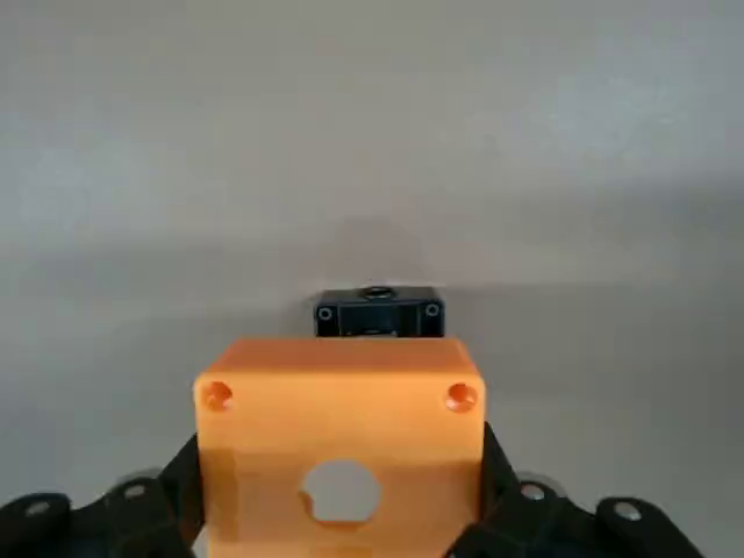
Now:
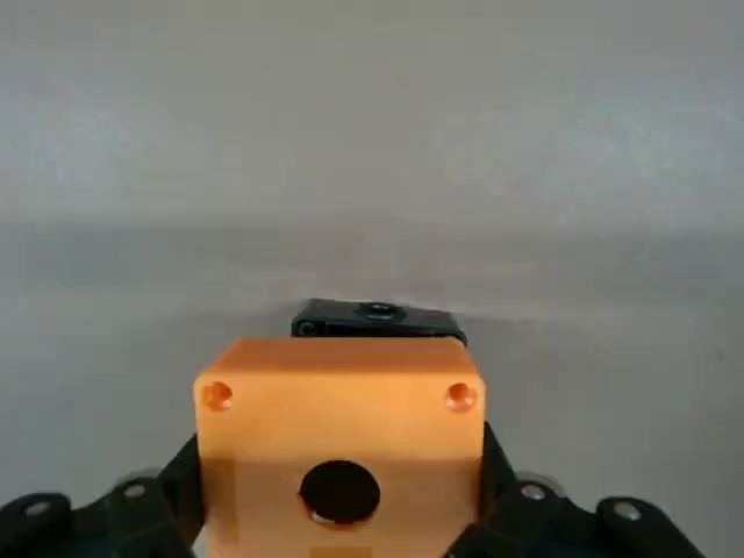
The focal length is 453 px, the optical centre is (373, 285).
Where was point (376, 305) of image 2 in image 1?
[373, 288]
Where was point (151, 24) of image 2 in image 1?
[175, 102]
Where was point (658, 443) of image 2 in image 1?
[611, 366]
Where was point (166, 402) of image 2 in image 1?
hidden
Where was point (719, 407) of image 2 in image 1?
[653, 331]
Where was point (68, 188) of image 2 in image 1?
[129, 233]
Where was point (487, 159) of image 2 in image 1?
[443, 165]
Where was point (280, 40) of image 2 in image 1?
[273, 98]
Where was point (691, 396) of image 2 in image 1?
[630, 326]
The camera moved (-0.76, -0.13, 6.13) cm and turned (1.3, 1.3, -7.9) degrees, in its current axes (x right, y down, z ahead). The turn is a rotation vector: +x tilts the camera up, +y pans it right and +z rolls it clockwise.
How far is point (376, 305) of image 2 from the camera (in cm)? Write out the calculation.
Same point in image 1: (373, 288)
Lens distortion: small
With the camera's turn undone = (373, 288) rotated by (-1.3, -1.3, 7.9) degrees = (362, 298)
Parallax in x = 362 - 376 = -14 px
Pixels from centre = 362 - 373 = -11 px
Depth = (focal length × move right - pixels from centre × move ahead) / parallax = (453 × (-0.76) - (-11) × 6.13) / (-14) = (-344.28 - (-67.43)) / (-14) = -276.85 / (-14) = 19.8 cm
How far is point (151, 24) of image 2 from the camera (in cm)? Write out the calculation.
Same point in image 1: (175, 102)
Lens distortion: small
With the camera's turn undone = (175, 102) rotated by (-1.3, -1.3, 7.9) degrees = (191, 86)
Parallax in y = 86 - 24 = 62 px
Pixels from centre = 86 - 285 = -199 px
Depth = (focal length × move down - pixels from centre × move ahead) / parallax = (453 × (-0.13) - (-199) × 6.13) / 62 = (-58.89 - (-1219.87)) / 62 = 1160.98 / 62 = 18.7 cm
